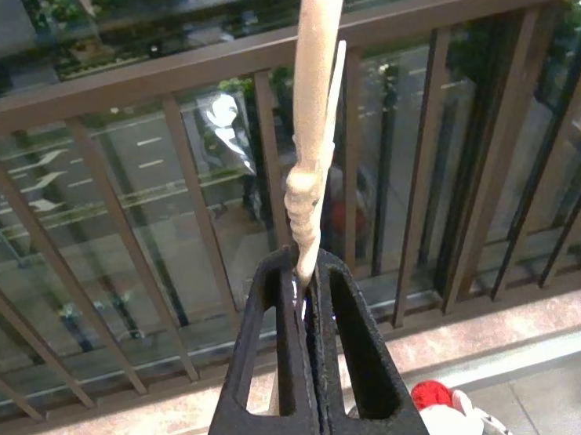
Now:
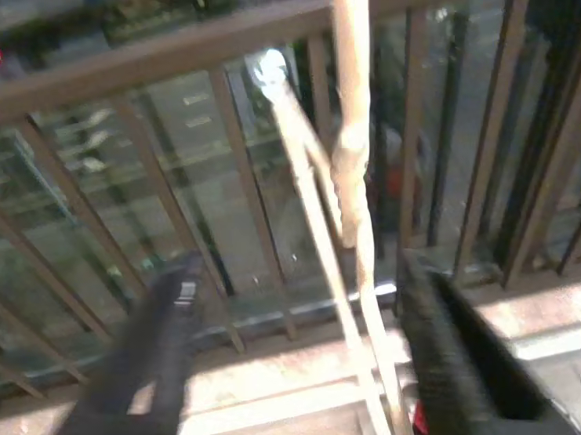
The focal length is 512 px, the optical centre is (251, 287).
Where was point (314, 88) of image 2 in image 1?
[262, 131]
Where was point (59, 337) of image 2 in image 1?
[10, 371]
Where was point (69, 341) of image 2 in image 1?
[20, 374]
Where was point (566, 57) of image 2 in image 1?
[484, 104]
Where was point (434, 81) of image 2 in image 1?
[371, 122]
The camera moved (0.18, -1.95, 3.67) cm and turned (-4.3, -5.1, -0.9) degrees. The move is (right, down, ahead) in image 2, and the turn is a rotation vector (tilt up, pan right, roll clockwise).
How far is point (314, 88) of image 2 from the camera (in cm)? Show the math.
In image 1: (262, 131)
Lens distortion: small
Corrected for the turn = (262, 131) rotated by (4.3, 5.1, 0.9) degrees = (312, 87)
Disparity in x = 312 - 314 = -2 px, too small to triangulate
Estimated depth: about 67.9 cm
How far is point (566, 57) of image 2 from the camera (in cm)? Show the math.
In image 1: (484, 104)
Lens distortion: too large to triangulate
Estimated depth: about 72.3 cm
